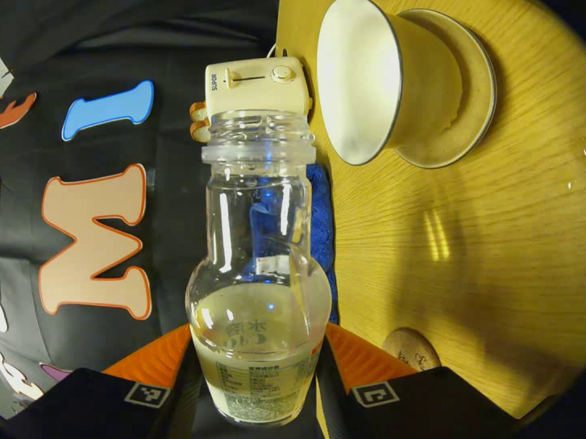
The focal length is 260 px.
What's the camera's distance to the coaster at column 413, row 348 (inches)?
Somewhere near 5.6 inches.
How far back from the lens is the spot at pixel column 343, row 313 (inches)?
The camera is 11.3 inches from the spot at pixel column 343, row 313.
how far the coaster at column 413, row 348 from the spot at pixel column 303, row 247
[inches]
5.1 inches
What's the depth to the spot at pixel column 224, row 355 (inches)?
Depth: 3.0 inches.
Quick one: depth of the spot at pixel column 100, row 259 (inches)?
About 16.1 inches.
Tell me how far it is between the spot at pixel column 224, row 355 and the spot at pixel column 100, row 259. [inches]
~19.4 inches
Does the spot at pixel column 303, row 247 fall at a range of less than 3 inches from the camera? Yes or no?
No
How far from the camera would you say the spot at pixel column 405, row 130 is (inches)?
Maybe 3.3 inches.
